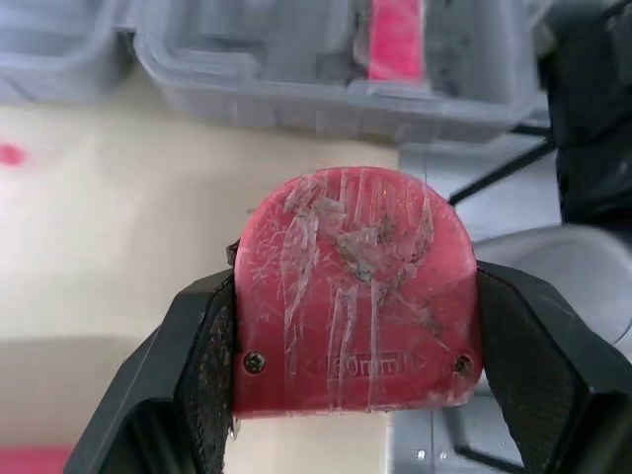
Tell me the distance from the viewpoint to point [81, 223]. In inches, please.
approx. 4 in

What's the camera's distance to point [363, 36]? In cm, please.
approx. 12 cm

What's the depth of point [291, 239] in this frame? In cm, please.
approx. 9 cm

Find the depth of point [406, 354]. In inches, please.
approx. 3 in

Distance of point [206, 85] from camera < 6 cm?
no

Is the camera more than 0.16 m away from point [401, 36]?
no

